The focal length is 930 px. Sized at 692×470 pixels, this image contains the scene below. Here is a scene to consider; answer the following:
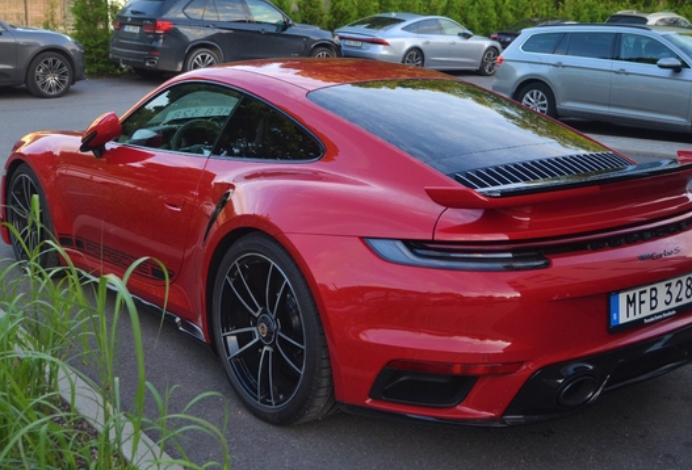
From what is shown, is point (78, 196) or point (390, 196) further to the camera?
point (78, 196)

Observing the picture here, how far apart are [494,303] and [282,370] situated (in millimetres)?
1081

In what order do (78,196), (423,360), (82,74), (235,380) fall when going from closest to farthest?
1. (423,360)
2. (235,380)
3. (78,196)
4. (82,74)

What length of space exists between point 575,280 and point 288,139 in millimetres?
1438

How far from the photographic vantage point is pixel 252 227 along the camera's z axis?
3.77 metres

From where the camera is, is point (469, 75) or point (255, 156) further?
point (469, 75)

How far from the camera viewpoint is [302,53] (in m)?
19.6

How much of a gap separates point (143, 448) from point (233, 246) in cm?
98

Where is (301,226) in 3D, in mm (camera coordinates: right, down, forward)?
(-170, -33, 3550)

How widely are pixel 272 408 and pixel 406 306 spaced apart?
0.89m

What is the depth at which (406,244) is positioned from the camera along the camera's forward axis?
3285 millimetres

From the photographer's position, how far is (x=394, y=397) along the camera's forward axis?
11.0 feet

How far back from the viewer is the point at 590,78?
13.0 metres

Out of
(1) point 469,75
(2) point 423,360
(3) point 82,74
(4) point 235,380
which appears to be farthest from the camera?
(1) point 469,75

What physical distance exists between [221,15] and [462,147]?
1570 cm

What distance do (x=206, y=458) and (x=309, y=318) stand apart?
70 cm

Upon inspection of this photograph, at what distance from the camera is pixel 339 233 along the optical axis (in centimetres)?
344

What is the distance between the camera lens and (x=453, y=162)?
12.1ft

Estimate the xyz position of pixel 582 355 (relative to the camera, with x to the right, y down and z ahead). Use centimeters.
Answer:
(81, 41, 321)

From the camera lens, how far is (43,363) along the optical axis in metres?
3.05

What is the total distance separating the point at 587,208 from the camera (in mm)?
3355

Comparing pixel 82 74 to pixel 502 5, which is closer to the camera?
pixel 82 74

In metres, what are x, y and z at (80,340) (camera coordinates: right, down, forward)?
(-0.87, 0.35, 3.07)
